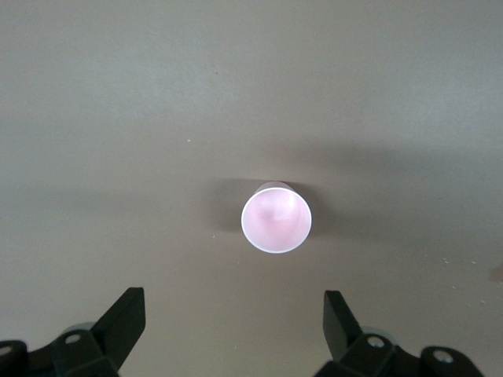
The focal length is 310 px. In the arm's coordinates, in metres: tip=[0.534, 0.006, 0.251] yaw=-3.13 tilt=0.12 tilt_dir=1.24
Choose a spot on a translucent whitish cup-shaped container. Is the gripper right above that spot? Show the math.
Translucent whitish cup-shaped container: at (277, 220)
Going straight down, the gripper lands at: (254, 199)
Gap right in the picture ~ 0.031 m
Gap up in the picture ~ -0.030 m
Picture right, in the arm's axes = (cos(yaw), sin(yaw)) = (cos(-3.13), sin(-3.13)) = (-1.000, -0.012)
Picture up, in the arm's axes = (-sin(yaw), cos(yaw)) = (0.012, -1.000)
Move = gap right * picture right + gap up * picture up = 0.031 * (-1.000, -0.012) + (-0.030) * (0.012, -1.000) = (-0.031, 0.030) m
Goal = tip + move = (0.534, 0.006) + (-0.031, 0.030) = (0.503, 0.036) m
Distance to move = sqrt((-0.031)**2 + 0.030**2) = 0.043 m
Lined up (within 0.02 m)? 0.043 >= 0.02, so no
